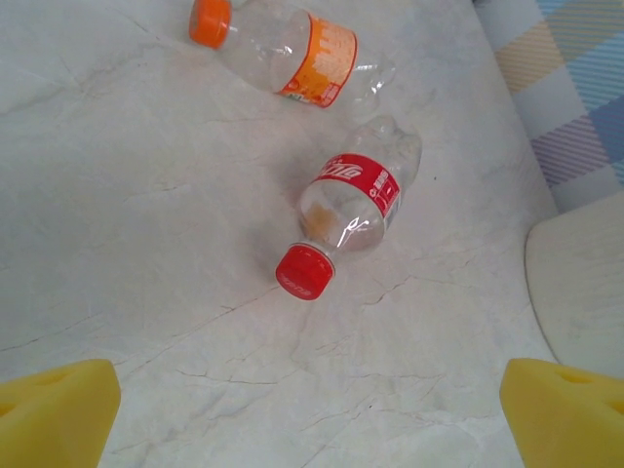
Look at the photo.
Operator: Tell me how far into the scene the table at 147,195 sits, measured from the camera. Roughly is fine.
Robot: Approximately 22 centimeters
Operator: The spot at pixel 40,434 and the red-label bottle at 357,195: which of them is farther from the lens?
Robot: The red-label bottle at 357,195
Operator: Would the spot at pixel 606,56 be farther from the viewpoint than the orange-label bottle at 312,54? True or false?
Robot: True
